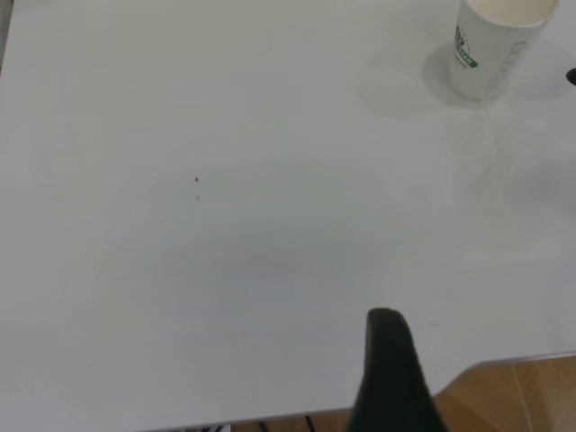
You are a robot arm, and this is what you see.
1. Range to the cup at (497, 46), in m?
It's about 0.501 m away.
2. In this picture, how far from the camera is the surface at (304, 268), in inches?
The camera is 20.4 in from the surface at (304, 268).
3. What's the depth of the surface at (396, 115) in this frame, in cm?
Maybe 59.0 cm.
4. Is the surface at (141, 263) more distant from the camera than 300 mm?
Yes
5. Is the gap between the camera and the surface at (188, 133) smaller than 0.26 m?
No
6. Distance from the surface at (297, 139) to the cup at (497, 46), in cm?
20.8 cm
